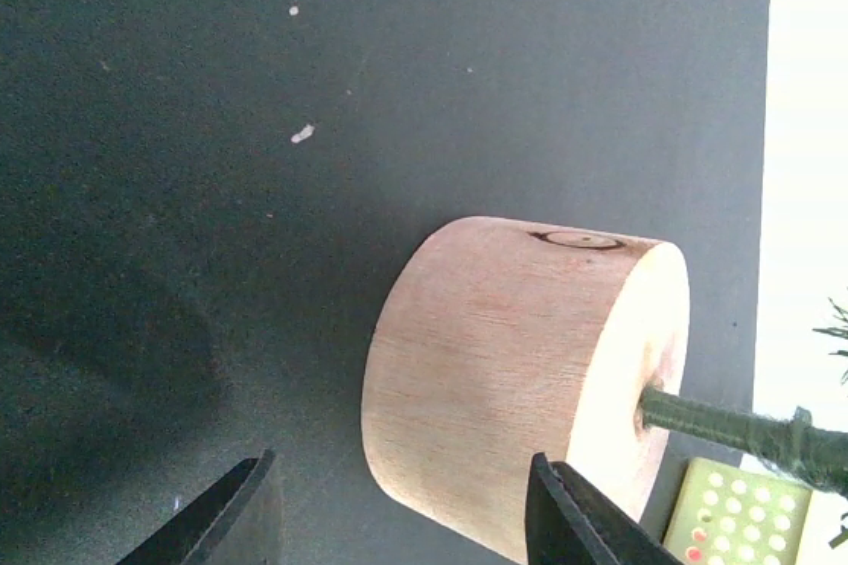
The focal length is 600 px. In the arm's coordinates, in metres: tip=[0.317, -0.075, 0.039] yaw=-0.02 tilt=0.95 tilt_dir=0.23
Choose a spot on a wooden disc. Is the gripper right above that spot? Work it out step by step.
Wooden disc: pixel (524, 334)
Going straight down, the gripper lands at: (270, 432)
Error right in the image: about 0.034 m
Error up in the image: about 0.019 m
Image right, in the arm's axes = (cos(yaw), sin(yaw)) = (cos(-0.02), sin(-0.02)) = (1.000, -0.020)
Image up, in the arm's axes = (-sin(yaw), cos(yaw)) = (0.020, 1.000)
Move = error right * image right + error up * image up = 0.034 * (1.000, -0.020) + 0.019 * (0.020, 1.000) = (0.034, 0.018) m
Target = tip + move = (0.317, -0.075) + (0.034, 0.018) = (0.351, -0.057) m
Distance to move = sqrt(0.034^2 + 0.018^2) = 0.038 m
Lined up (within 0.02 m)? 0.038 >= 0.02, so no
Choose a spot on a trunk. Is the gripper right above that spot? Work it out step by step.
Trunk: pixel (842, 463)
Going straight down, the gripper lands at: (270, 432)
Error right in the image: about 0.063 m
Error up in the image: about -0.004 m
Image right, in the arm's axes = (cos(yaw), sin(yaw)) = (cos(-0.02), sin(-0.02)) = (1.000, -0.020)
Image up, in the arm's axes = (-sin(yaw), cos(yaw)) = (0.020, 1.000)
Move = error right * image right + error up * image up = 0.063 * (1.000, -0.020) + (-0.004) * (0.020, 1.000) = (0.063, -0.005) m
Target = tip + move = (0.317, -0.075) + (0.063, -0.005) = (0.380, -0.080) m
Distance to move = sqrt(0.063^2 + (-0.005)^2) = 0.063 m
Lined up (within 0.02 m)? 0.063 >= 0.02, so no
